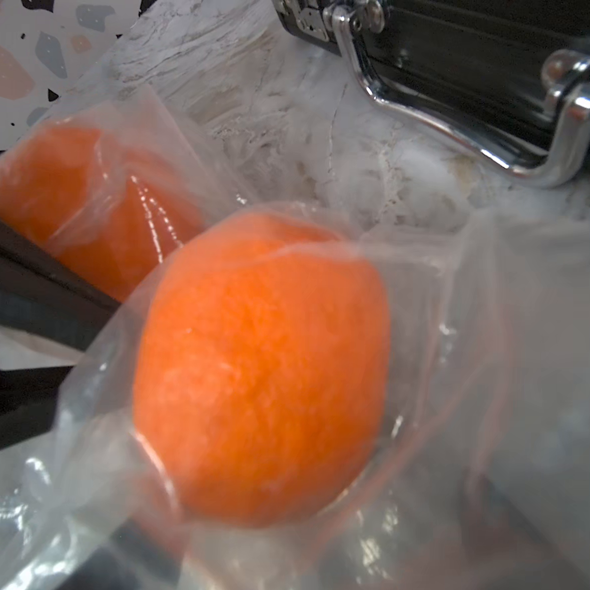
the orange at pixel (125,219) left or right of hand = left
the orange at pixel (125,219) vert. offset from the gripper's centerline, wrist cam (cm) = 5.9 up
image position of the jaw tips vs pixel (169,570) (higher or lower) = higher
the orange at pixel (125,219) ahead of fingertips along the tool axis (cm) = 5.1
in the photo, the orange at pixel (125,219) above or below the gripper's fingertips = above
